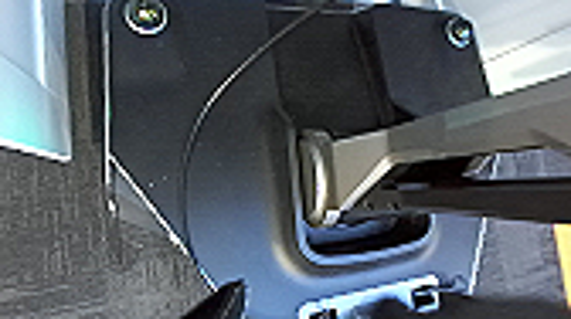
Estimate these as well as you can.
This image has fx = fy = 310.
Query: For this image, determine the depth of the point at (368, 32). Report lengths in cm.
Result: 54.0 cm
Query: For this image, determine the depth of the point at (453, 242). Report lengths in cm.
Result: 48.1 cm
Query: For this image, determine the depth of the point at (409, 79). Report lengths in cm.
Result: 52.6 cm
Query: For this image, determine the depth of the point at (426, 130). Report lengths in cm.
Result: 22.5 cm
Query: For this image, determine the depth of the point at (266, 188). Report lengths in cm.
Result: 41.3 cm
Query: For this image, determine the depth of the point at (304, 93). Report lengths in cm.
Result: 49.5 cm
